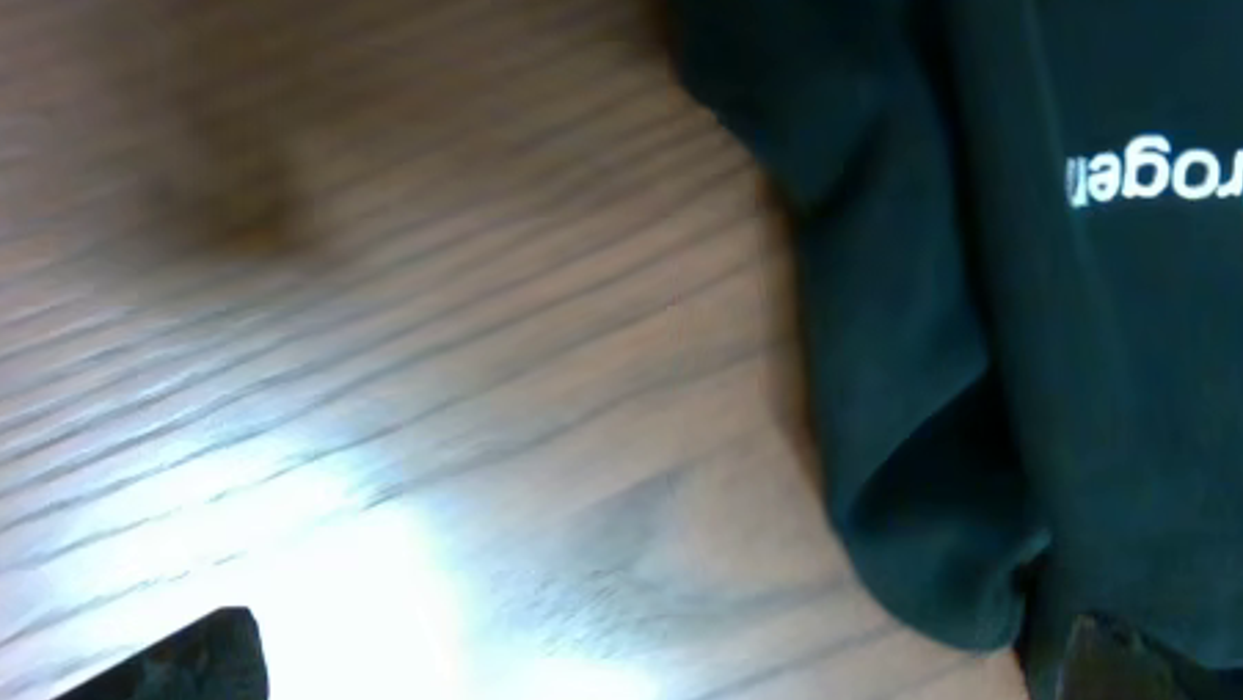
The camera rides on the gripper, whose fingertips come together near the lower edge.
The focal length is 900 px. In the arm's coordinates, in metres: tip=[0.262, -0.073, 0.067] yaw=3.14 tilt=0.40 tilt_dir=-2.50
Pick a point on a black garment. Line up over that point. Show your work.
Black garment: pixel (1178, 337)
Going straight down, the gripper lands at: (525, 466)
Offset right in the picture ~ 0.122 m
Offset up in the picture ~ 0.023 m
Picture right, in the arm's axes = (cos(yaw), sin(yaw)) = (cos(3.14), sin(3.14)) = (-1.000, 0.002)
Picture up, in the arm's axes = (-sin(yaw), cos(yaw)) = (-0.002, -1.000)
Move = offset right * picture right + offset up * picture up = 0.122 * (-1.000, 0.002) + 0.023 * (-0.002, -1.000) = (-0.122, -0.023) m
Goal = tip + move = (0.262, -0.073) + (-0.122, -0.023) = (0.140, -0.096) m
Distance to move = sqrt((-0.122)**2 + (-0.023)**2) = 0.124 m
Lined up before the move (within 0.02 m)? 0.124 >= 0.02, so no
